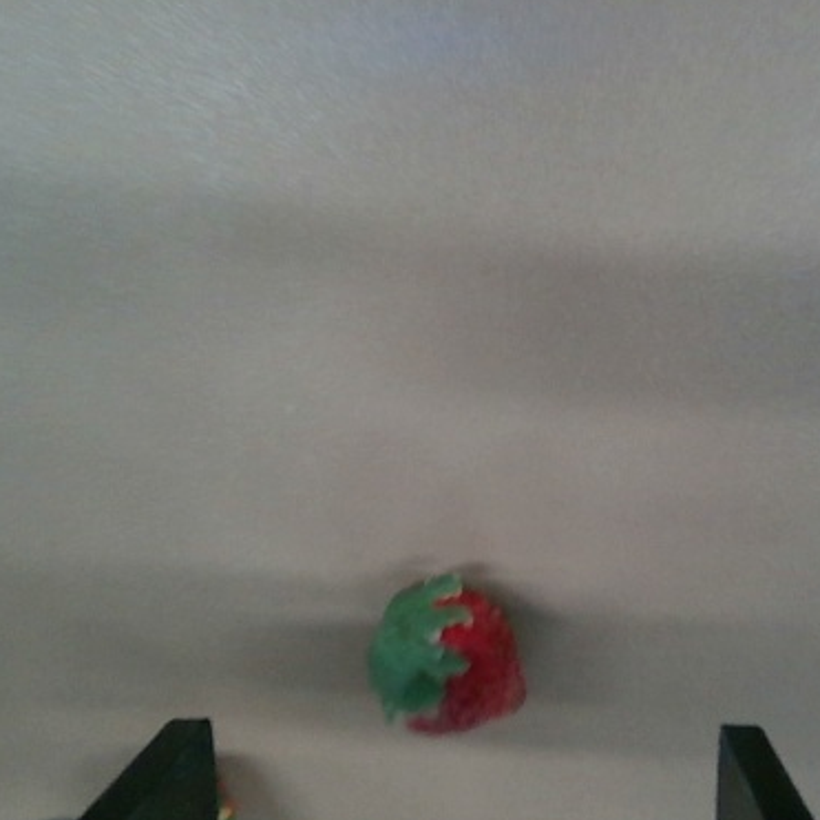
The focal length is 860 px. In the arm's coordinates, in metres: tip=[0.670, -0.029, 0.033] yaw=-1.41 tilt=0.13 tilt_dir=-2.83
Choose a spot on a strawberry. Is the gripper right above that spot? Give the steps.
Strawberry: at (445, 666)
Going straight down, the gripper lands at: (477, 707)
Offset right in the image ≈ -0.006 m
Offset up in the image ≈ 0.010 m
Image right, in the arm's axes = (cos(yaw), sin(yaw)) = (cos(-1.41), sin(-1.41)) = (0.160, -0.987)
Image up, in the arm's axes = (-sin(yaw), cos(yaw)) = (0.987, 0.160)
Move = offset right × image right + offset up × image up = -0.006 × (0.160, -0.987) + 0.010 × (0.987, 0.160) = (0.009, 0.008) m
New position = tip + move = (0.670, -0.029) + (0.009, 0.008) = (0.679, -0.021) m
Length of the move = √(0.009² + 0.008²) = 0.012 m
Lined up (within 0.02 m)? 0.012 < 0.02, so yes
